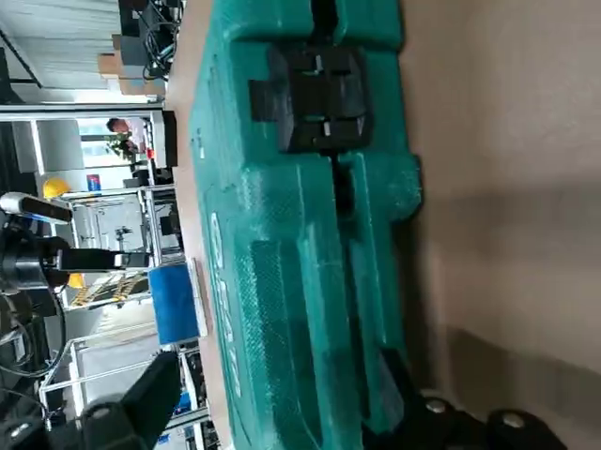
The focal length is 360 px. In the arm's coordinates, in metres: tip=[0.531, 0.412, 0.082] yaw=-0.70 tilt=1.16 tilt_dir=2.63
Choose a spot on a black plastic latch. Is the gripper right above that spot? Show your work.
Black plastic latch: pixel (323, 98)
Where the gripper would land: (350, 334)
Error right in the picture ≈ -0.021 m
Error up in the picture ≈ 0.105 m
Picture right, in the arm's axes = (cos(yaw), sin(yaw)) = (cos(-0.70), sin(-0.70)) = (0.765, -0.644)
Picture up, in the arm's axes = (-sin(yaw), cos(yaw)) = (0.644, 0.765)
Move = error right × picture right + error up × picture up = -0.021 × (0.765, -0.644) + 0.105 × (0.644, 0.765) = (0.052, 0.094) m
Goal = tip + move = (0.531, 0.412) + (0.052, 0.094) = (0.583, 0.506) m
Distance to move = √(0.052² + 0.094²) = 0.107 m
Lined up (within 0.02 m)? 0.107 ≥ 0.02, so no
